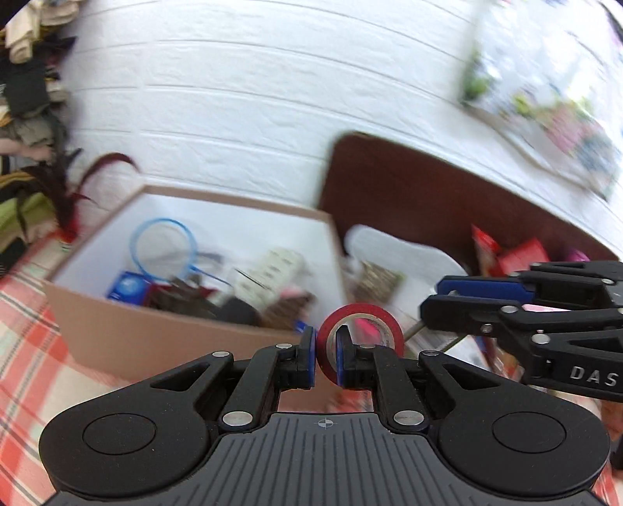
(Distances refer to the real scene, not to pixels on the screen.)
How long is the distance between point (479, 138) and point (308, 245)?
0.34m

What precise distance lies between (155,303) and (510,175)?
0.60 meters

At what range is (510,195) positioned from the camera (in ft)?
1.39

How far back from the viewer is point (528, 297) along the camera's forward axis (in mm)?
151

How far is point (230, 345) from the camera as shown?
0.706 ft

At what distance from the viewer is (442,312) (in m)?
0.14

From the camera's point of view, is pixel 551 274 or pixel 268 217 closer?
pixel 551 274

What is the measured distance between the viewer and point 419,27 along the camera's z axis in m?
0.30

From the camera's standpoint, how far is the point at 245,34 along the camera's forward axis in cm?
30.7

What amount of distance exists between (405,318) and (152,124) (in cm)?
47.8

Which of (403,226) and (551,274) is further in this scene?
(403,226)

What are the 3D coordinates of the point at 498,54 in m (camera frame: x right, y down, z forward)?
(0.255, -0.305, 0.282)

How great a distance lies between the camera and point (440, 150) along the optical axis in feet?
1.34

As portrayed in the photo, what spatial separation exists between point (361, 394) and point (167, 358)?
219 millimetres

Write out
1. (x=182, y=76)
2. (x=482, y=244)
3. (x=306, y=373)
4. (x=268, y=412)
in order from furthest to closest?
1. (x=482, y=244)
2. (x=182, y=76)
3. (x=306, y=373)
4. (x=268, y=412)

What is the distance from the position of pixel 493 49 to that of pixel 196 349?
1.718ft

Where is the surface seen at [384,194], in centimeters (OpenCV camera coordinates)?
(9.3, -10.6, 43.0)

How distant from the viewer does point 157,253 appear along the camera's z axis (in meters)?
0.39

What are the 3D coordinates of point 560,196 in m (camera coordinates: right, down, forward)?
(0.496, -0.141, 0.446)

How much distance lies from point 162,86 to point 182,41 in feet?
0.26

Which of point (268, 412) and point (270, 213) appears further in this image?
point (270, 213)

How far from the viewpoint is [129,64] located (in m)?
0.30

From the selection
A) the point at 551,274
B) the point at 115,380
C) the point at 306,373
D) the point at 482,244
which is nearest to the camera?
the point at 306,373
